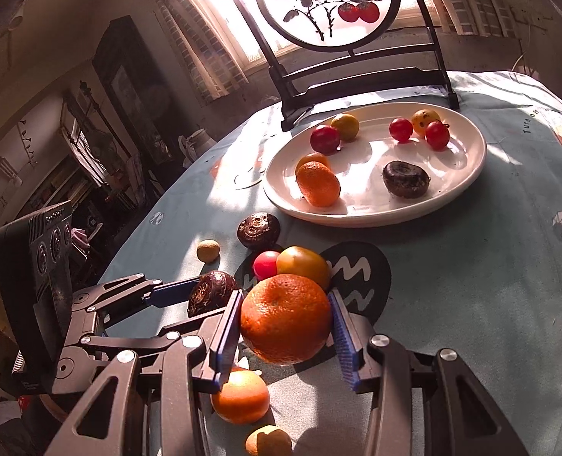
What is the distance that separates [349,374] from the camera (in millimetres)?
69

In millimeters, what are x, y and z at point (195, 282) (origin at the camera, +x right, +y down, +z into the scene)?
(-69, 43, 176)

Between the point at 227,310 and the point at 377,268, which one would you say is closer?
the point at 227,310

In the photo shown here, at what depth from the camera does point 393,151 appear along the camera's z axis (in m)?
0.25

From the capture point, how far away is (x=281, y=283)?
107 mm

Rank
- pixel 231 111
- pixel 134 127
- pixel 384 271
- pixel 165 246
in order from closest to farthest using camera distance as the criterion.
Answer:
pixel 384 271 → pixel 165 246 → pixel 231 111 → pixel 134 127

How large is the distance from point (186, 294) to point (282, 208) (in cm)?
11.0

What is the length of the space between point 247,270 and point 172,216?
0.25m

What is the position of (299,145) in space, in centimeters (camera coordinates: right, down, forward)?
(2.6, -11.9, 32.5)

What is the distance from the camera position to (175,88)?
4.287 feet

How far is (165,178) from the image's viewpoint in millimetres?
1801

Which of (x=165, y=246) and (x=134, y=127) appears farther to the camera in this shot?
(x=134, y=127)

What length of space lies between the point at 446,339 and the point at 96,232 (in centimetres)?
402.1

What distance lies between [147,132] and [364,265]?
6.080ft

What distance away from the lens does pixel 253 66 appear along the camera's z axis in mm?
1022

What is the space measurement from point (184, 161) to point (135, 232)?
894 millimetres

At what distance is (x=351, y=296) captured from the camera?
0.16 metres

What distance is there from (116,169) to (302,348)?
3107 millimetres

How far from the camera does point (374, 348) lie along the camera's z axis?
0.229 ft

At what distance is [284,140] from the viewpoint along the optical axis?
419 mm

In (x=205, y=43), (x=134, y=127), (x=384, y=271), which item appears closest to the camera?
(x=384, y=271)

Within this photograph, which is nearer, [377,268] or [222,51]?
[377,268]

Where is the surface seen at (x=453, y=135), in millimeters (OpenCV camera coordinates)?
(205, -114, 211)
